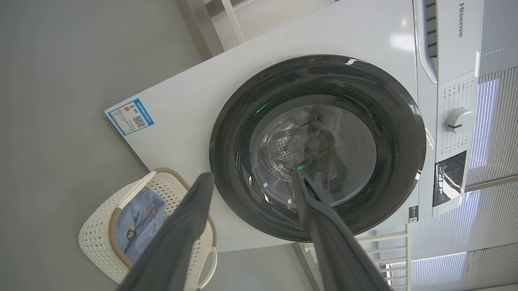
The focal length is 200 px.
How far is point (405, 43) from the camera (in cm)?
33.0
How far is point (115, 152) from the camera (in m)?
0.497
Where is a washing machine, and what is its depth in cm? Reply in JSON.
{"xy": [332, 99], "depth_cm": 40.5}
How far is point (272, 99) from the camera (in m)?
0.402
